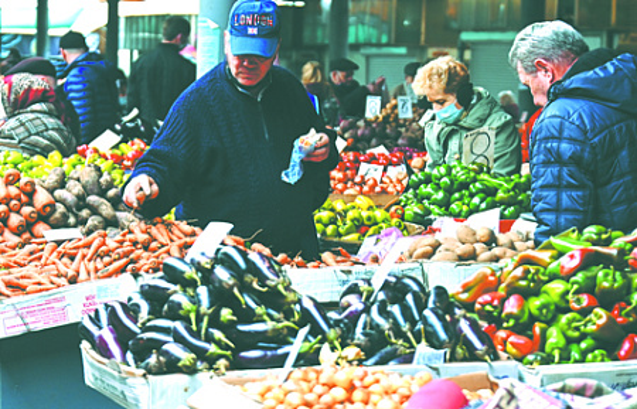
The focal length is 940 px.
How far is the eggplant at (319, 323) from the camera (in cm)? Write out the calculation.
Opposite edges: (300, 297), (337, 344)
Real size ≈ 18.9 cm
Size in pixels = √((337 − 300)² + (344 − 297)²) = 60 px
Distance from the camera = focal length × real size ÷ size in pixels = 940 × 18.9 ÷ 60 = 296.1 cm
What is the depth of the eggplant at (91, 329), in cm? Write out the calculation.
Opposite edges: (90, 315), (91, 344)
Real size ≈ 9.8 cm
Size in pixels = √((91 − 90)² + (344 − 315)²) = 29 px
Distance from the camera = focal length × real size ÷ size in pixels = 940 × 9.8 ÷ 29 = 317.7 cm
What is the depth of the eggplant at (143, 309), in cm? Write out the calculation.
Opposite edges: (132, 293), (147, 321)
Real size ≈ 10.7 cm
Size in pixels = √((147 − 132)² + (321 − 293)²) = 32 px
Distance from the camera = focal length × real size ÷ size in pixels = 940 × 10.7 ÷ 32 = 314.3 cm
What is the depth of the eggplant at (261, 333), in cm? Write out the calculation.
Opposite edges: (226, 336), (298, 329)
Real size ≈ 22.4 cm
Size in pixels = √((298 − 226)² + (336 − 329)²) = 72 px
Distance from the camera = focal length × real size ÷ size in pixels = 940 × 22.4 ÷ 72 = 292.4 cm
